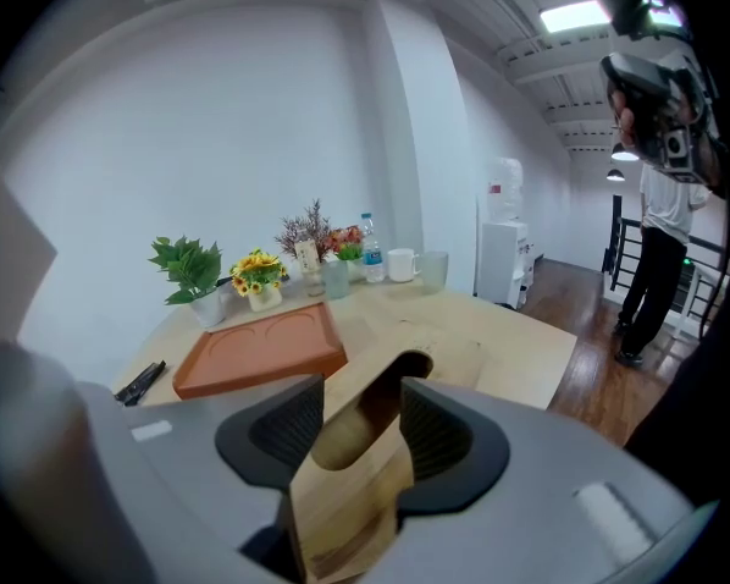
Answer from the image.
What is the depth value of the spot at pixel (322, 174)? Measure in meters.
I'd say 0.892 m.
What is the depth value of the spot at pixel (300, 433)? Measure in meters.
I'd say 0.080 m.
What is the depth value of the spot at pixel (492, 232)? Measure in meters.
I'd say 1.223 m.
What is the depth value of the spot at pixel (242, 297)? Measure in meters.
I'd say 0.649 m.
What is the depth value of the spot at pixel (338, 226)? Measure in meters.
I'd say 1.027 m.
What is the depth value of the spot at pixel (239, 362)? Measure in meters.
I'd say 0.214 m.
